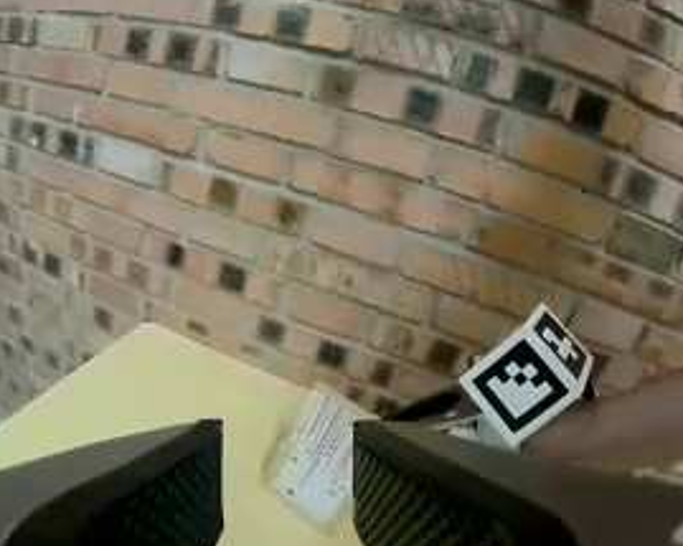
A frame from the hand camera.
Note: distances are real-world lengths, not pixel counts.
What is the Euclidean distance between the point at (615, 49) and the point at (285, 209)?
46.3 cm

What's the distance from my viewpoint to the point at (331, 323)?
55.0 cm

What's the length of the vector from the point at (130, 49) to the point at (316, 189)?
34.8 cm

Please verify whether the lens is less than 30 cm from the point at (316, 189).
No

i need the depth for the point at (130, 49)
45.0 cm

